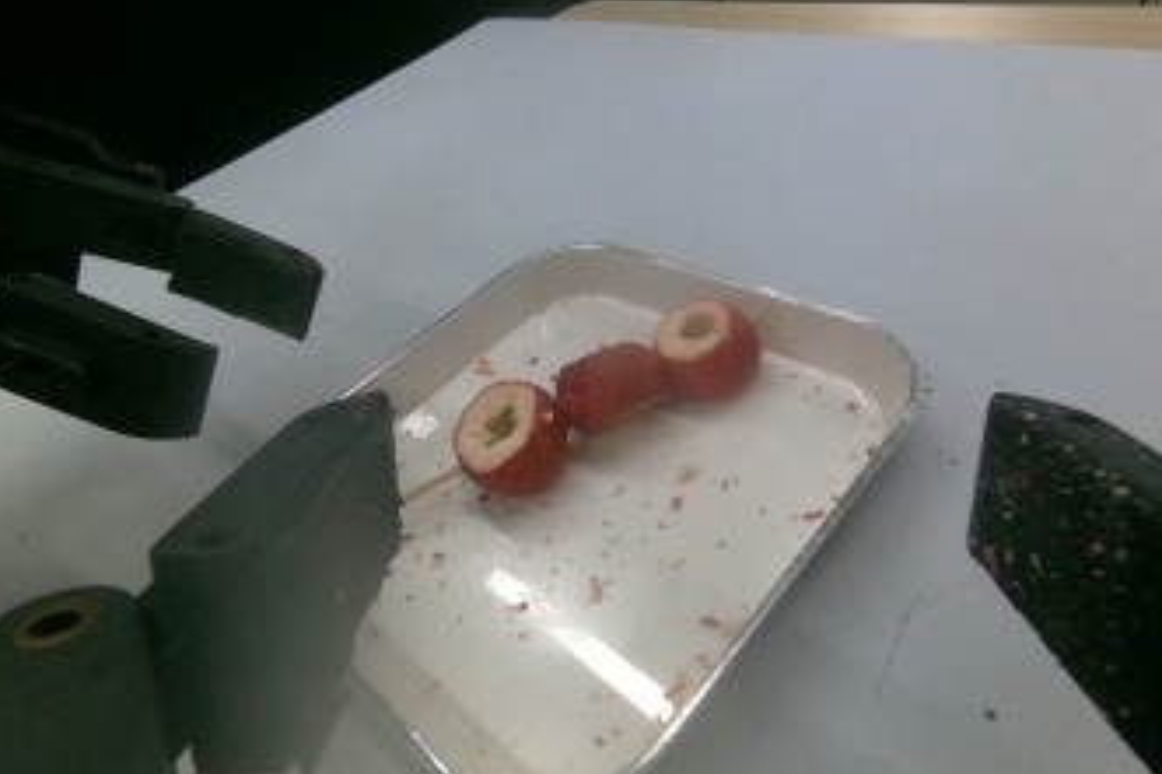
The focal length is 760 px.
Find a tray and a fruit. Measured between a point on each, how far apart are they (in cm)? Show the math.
Tray: pixel (572, 604), depth ≈ 18.0 cm
Fruit: pixel (509, 439), depth ≈ 19.7 cm
Offset across the image ≈ 4.1 cm
Depth offset = 19.7 - 18.0 = 1.7 cm
Total distance = √(offset across the image² + depth offset²) = √(4.1² + 1.7²) = 4.4 cm
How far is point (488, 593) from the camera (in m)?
0.19
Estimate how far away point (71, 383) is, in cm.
15.1
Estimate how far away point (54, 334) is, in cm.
15.1
